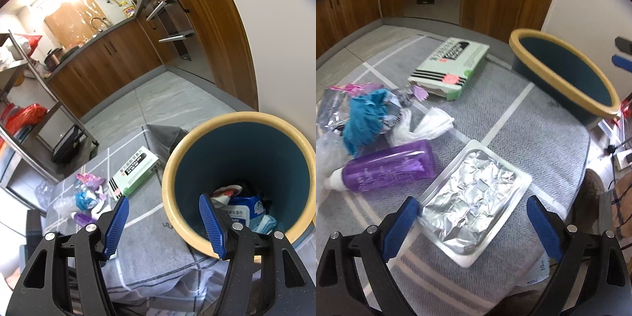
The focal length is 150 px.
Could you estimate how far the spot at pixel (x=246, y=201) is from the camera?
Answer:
approximately 28.8 centimeters
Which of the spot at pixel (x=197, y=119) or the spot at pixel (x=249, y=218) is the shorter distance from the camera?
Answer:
the spot at pixel (x=249, y=218)
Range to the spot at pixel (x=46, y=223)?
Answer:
approximately 41.3 centimeters
